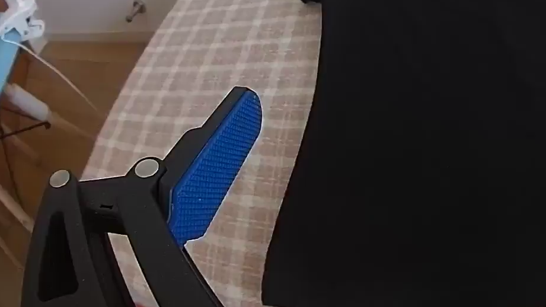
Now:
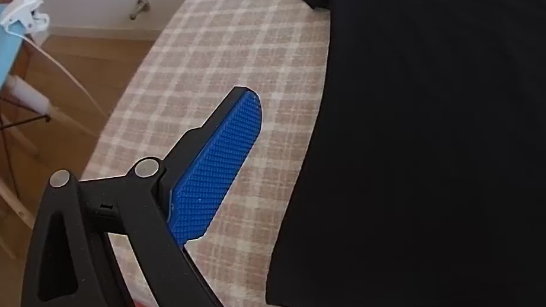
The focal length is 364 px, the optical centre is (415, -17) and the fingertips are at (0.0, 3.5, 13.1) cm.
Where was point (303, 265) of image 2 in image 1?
[300, 265]
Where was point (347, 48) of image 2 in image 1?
[340, 41]
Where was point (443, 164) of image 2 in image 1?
[440, 157]
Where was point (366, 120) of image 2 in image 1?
[360, 114]
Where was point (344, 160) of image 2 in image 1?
[338, 155]
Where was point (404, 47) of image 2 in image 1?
[397, 37]
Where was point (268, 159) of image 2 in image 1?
[261, 156]
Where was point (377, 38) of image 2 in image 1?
[369, 30]
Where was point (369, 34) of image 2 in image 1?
[361, 26]
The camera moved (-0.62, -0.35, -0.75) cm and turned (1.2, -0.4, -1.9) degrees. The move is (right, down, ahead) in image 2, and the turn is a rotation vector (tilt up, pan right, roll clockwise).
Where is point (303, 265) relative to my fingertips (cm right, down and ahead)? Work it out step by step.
Match in image 1: (300, 265)
Lens distortion: too large to triangulate
Depth ~ 18.5 cm
Right of the camera ~ -7.7 cm
Down from the camera ~ 19.3 cm
From the fingertips = (right, down, depth) - fingertips = (-7.7, 19.3, 18.5) - (0.0, 3.5, 13.1) = (-7.7, 15.8, 5.4) cm
Between the fingers? no
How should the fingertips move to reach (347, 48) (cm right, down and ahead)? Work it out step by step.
Match in image 1: (340, 41)
Lens distortion: small
Corrected for the turn = (340, 41) rotated by (-1.2, 0.4, 1.9) degrees = (340, 46)
Shift in x = 340 - 347 = -7 px, too small to triangulate
Depth ~ 37.1 cm
Right of the camera ~ -7.2 cm
Down from the camera ~ 6.7 cm
From the fingertips = (right, down, depth) - fingertips = (-7.2, 6.7, 37.1) - (0.0, 3.5, 13.1) = (-7.2, 3.2, 24.0) cm
Between the fingers? no
